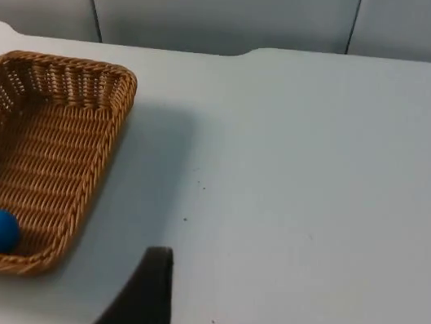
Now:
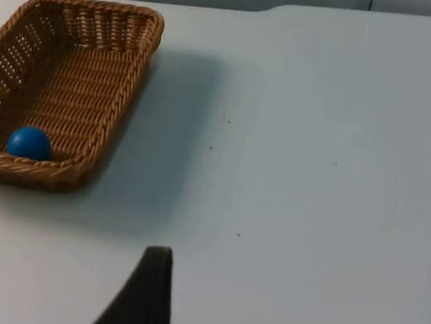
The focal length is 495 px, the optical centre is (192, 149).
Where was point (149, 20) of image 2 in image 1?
[121, 79]
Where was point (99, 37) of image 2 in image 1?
[71, 93]
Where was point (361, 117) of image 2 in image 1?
[337, 181]
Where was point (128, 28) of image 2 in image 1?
[100, 85]
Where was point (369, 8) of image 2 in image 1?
[346, 51]
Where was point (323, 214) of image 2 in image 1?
[300, 296]
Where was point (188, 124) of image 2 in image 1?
[163, 192]
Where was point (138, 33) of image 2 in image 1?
[110, 91]
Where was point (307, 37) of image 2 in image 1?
[283, 87]
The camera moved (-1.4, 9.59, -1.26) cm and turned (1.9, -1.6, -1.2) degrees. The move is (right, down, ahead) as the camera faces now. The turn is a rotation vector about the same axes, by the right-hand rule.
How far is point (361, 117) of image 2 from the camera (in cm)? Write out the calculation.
Same point in image 1: (337, 181)
Lens distortion: small
Corrected for the turn = (337, 181) rotated by (-1.9, 1.6, 1.2) degrees = (352, 201)
Shift in y = 201 - 117 = 84 px
Pixels from centre = 201 - 149 = 52 px
Depth = (focal length · move down - pixels from centre · move ahead) / shift = (495 · 9.59 - 52 · (-1.26)) / 84 = (4747.05 - (-65.52)) / 84 = 4812.57 / 84 = 57.3 cm
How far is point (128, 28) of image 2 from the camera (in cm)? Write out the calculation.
Same point in image 1: (100, 85)
Lens distortion: small
Corrected for the turn = (100, 85) rotated by (-1.9, 1.6, 1.2) degrees = (116, 100)
Shift in y = 100 - 28 = 72 px
Pixels from centre = 100 - 149 = -49 px
Depth = (focal length · move down - pixels from centre · move ahead) / shift = (495 · 9.59 - (-49) · (-1.26)) / 72 = (4747.05 - 61.74) / 72 = 4685.31 / 72 = 65.1 cm
